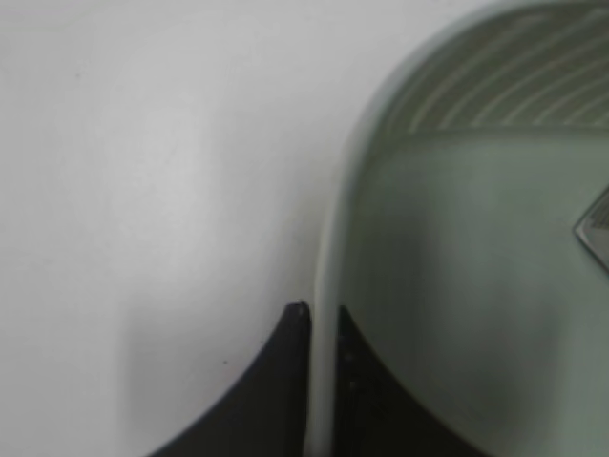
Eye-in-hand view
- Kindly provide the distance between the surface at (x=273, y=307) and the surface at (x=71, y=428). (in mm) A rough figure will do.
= 77
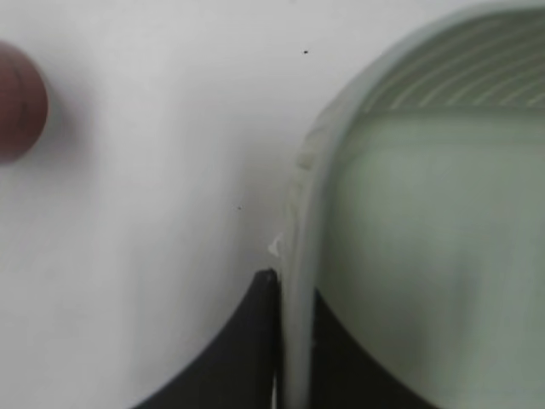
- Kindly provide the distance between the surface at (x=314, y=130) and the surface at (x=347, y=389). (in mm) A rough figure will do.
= 142
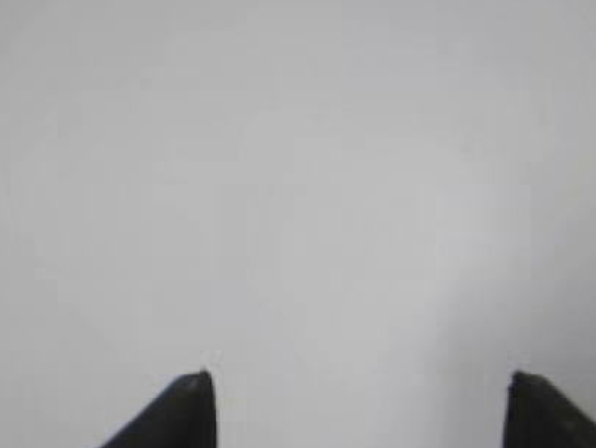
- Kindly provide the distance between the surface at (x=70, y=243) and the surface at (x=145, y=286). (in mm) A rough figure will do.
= 49
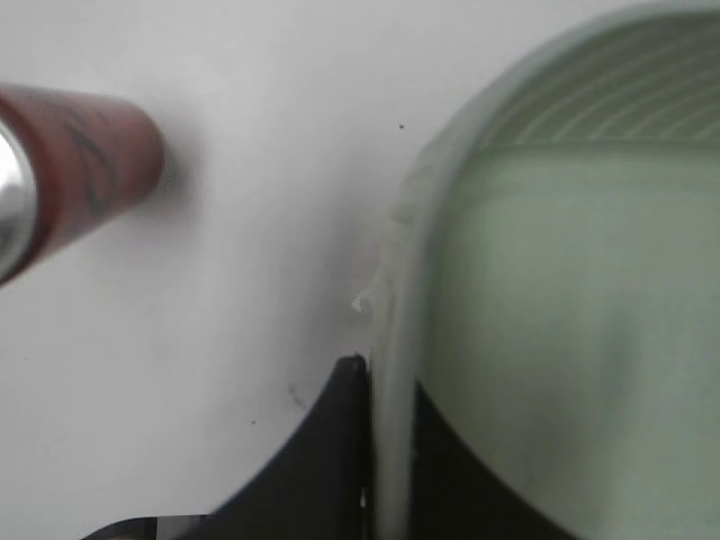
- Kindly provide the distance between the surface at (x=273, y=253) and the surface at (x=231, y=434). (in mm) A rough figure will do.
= 106
